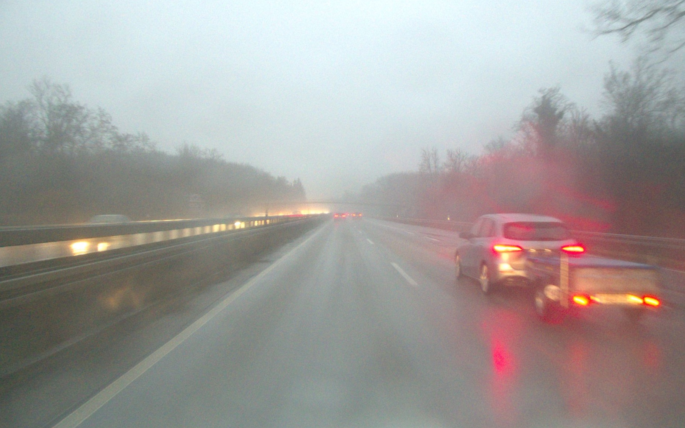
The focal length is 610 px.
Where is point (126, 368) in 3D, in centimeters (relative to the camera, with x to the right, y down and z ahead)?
(-204, 139, 582)

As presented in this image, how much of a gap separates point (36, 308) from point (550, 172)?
7970 millimetres

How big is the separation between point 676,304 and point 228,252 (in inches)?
478

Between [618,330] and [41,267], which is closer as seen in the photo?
[618,330]

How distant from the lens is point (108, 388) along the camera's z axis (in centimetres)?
533

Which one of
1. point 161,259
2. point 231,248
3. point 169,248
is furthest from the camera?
point 231,248

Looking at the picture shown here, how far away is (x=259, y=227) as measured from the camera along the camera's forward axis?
30957 millimetres

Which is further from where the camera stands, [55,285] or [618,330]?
[55,285]

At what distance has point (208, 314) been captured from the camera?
908 centimetres

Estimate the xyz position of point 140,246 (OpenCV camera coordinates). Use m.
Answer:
(-3.83, 0.59, 11.67)

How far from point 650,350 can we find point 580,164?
12.4ft

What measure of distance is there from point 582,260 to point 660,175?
10.5ft

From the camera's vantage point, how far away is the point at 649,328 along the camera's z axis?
6.96 metres

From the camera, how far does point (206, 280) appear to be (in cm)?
1294

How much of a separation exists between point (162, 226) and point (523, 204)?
7.59m

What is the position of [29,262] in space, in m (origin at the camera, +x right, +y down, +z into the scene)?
(-3.98, 0.58, 7.88)

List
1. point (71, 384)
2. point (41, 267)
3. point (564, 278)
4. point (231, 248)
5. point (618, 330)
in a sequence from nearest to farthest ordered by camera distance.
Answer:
point (71, 384) → point (618, 330) → point (41, 267) → point (564, 278) → point (231, 248)

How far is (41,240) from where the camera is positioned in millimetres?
7752

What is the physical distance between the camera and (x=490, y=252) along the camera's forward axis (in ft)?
33.2

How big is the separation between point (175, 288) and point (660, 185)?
7595 mm

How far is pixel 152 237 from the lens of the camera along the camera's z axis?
13204 millimetres

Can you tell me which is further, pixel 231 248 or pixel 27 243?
pixel 231 248

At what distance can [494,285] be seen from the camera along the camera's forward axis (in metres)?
10.2
